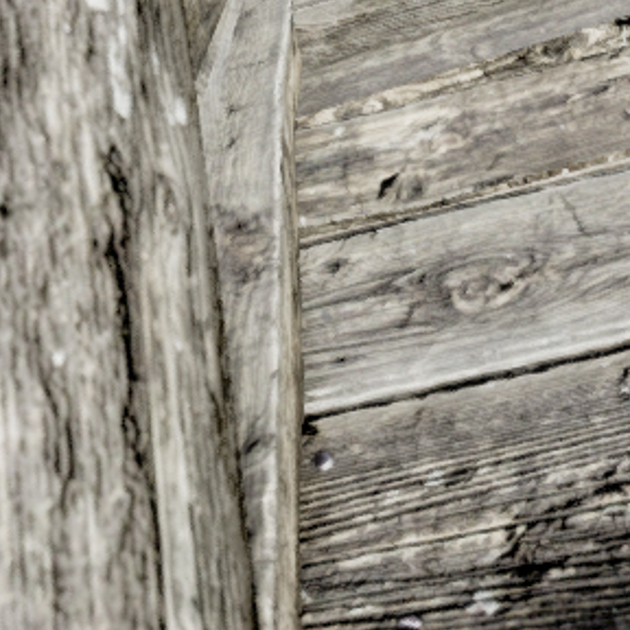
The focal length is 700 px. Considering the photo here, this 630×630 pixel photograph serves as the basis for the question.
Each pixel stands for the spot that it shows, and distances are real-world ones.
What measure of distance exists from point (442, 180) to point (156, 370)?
3.19 ft

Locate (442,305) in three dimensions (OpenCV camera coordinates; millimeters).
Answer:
(209, -19, 1111)

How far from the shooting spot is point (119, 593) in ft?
1.31

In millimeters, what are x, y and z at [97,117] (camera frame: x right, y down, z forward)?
(-144, -136, 479)

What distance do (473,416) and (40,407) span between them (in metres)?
0.66

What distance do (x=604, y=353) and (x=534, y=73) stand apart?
0.82m

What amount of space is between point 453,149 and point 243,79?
0.49 meters

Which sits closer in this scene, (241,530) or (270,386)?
(241,530)

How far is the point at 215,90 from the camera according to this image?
1471mm

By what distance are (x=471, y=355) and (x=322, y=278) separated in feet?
1.12

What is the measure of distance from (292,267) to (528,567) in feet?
1.90

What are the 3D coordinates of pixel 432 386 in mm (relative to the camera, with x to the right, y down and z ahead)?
(172, 98, 1005)

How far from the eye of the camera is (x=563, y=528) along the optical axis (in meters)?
0.80

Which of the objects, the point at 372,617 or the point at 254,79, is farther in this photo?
the point at 254,79

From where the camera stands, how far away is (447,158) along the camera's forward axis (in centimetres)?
137

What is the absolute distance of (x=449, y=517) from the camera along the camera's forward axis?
858 millimetres

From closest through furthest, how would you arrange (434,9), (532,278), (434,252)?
(532,278) → (434,252) → (434,9)

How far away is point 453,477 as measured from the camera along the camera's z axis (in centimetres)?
89

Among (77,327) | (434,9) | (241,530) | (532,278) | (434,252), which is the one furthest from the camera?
(434,9)

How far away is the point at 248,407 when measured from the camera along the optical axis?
0.81 metres

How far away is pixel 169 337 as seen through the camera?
19.3 inches

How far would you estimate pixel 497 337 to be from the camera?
1026 mm

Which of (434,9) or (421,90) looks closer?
(421,90)
